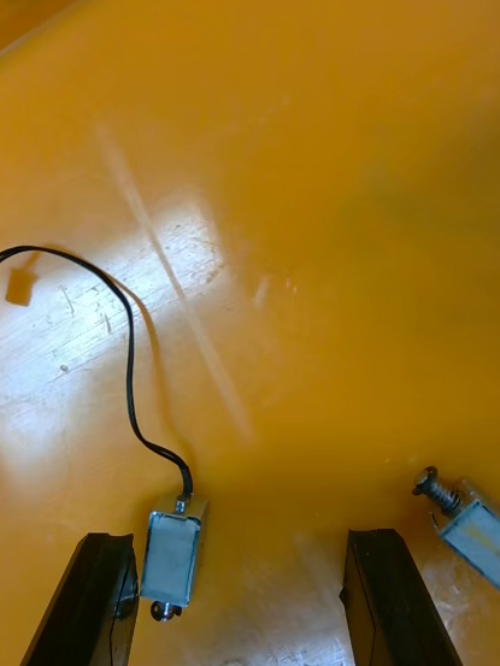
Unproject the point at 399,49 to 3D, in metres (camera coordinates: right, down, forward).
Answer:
(0.029, -0.056, 0.092)

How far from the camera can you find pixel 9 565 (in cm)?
11.9

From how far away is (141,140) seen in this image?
0.101m

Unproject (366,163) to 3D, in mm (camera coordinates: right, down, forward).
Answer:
(24, -34, 95)

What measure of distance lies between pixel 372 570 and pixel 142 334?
0.066 meters

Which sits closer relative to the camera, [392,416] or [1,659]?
[392,416]

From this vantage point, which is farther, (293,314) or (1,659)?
(1,659)

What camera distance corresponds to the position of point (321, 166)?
9.6cm

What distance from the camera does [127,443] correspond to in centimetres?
11.0

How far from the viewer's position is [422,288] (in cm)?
9.7

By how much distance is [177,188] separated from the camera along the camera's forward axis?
3.98 inches

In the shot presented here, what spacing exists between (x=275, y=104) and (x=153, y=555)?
9.9 cm

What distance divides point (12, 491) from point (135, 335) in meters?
0.052

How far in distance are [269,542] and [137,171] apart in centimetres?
8.8

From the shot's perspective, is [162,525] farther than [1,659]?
No

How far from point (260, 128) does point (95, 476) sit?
87 mm

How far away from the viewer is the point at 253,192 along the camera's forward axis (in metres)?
0.099

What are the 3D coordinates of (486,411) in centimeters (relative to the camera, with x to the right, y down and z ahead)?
(4.9, 1.6, 9.8)

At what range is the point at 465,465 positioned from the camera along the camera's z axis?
100 mm

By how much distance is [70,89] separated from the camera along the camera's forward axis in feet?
0.331

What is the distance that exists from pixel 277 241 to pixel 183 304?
25 millimetres
